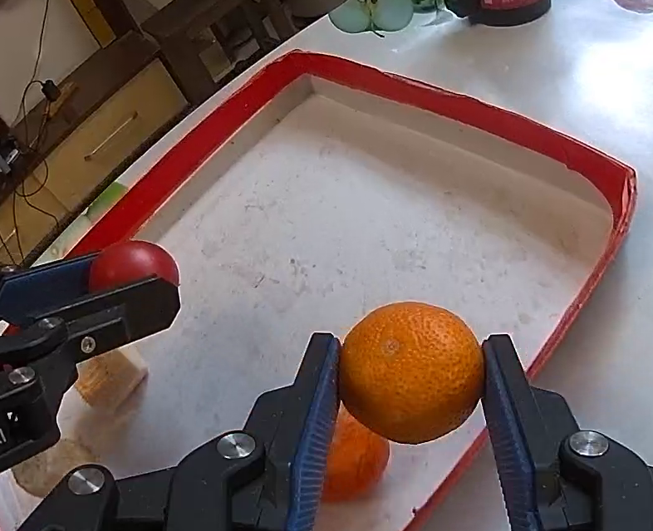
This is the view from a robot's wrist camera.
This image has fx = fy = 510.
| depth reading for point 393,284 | 20 centimeters |
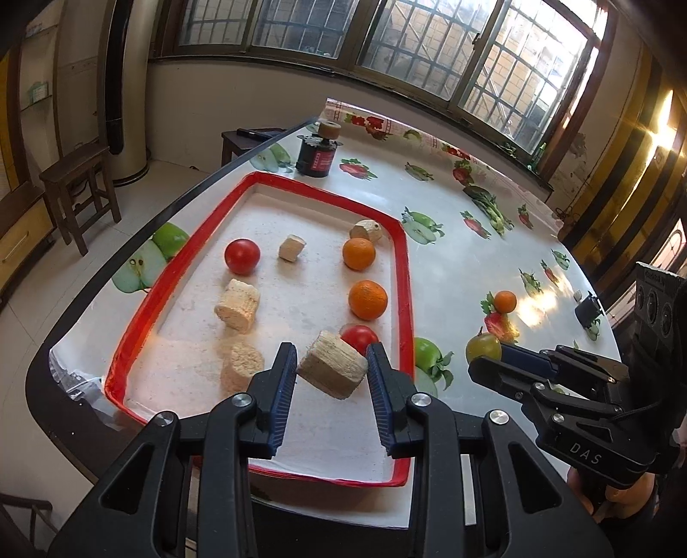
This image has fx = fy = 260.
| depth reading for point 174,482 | 5 centimeters |
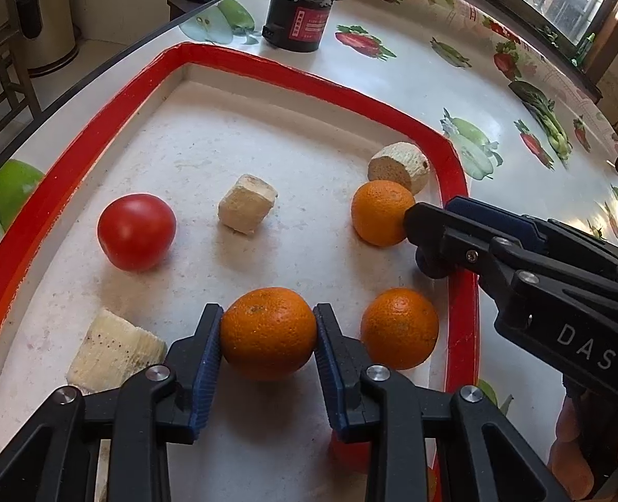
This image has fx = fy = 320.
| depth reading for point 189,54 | 17 centimeters |
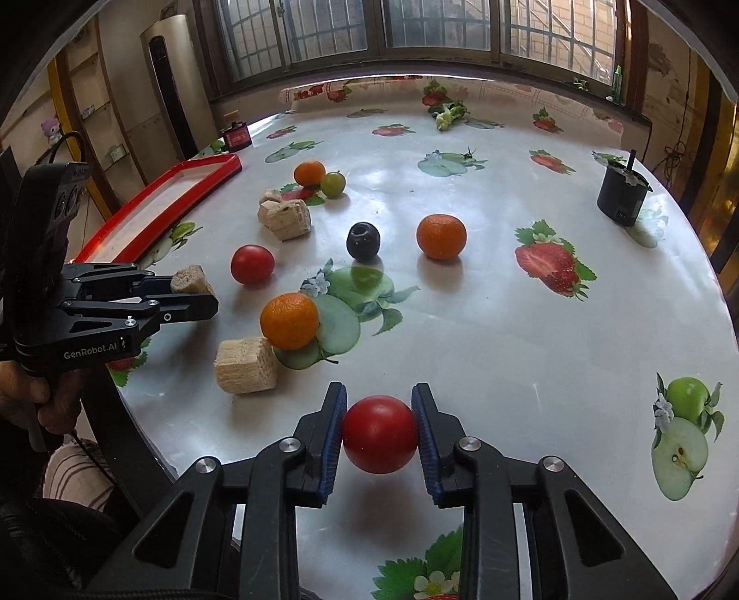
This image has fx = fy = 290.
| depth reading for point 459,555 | 9 centimeters |
